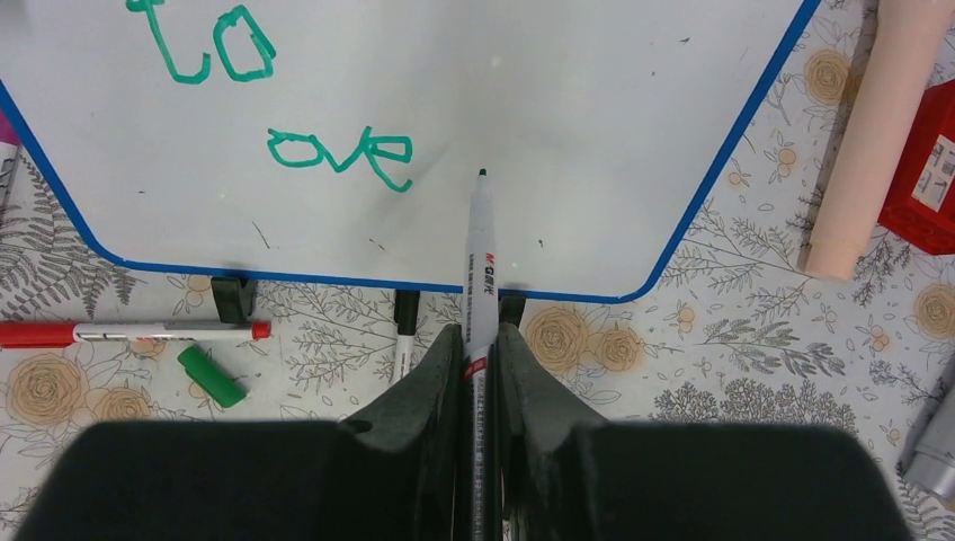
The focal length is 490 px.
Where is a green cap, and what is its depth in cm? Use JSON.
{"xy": [210, 378], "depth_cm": 27.1}
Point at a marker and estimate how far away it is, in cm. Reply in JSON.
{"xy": [21, 335], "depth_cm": 25.8}
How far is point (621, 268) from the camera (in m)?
0.269
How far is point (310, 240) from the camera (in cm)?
24.8
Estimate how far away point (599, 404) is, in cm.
30.8
